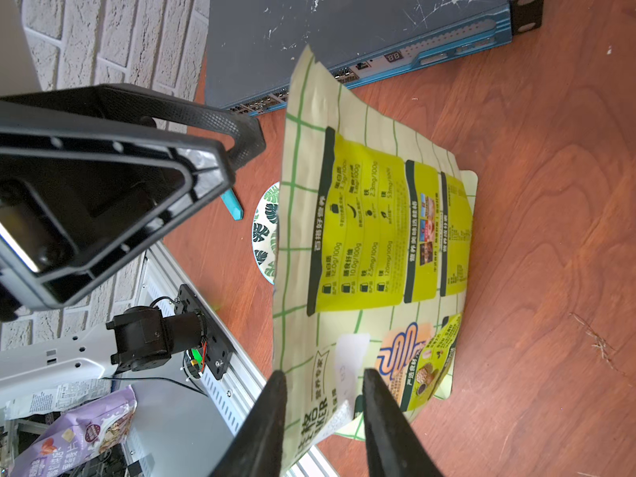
Is it the spot at column 207, row 88 or the spot at column 400, row 188 that's farther from the camera?
Answer: The spot at column 207, row 88
How far would I have to move to get from the spot at column 86, row 456 to the spot at column 40, row 445 in a straight line?
Answer: 4.0 inches
Compared to the spot at column 549, row 366, how much farther from the lens is the spot at column 86, row 456?
Answer: 17.0 inches
The spot at column 40, row 445 vs the spot at column 526, row 36, which is nearer the lens?
Answer: The spot at column 526, row 36
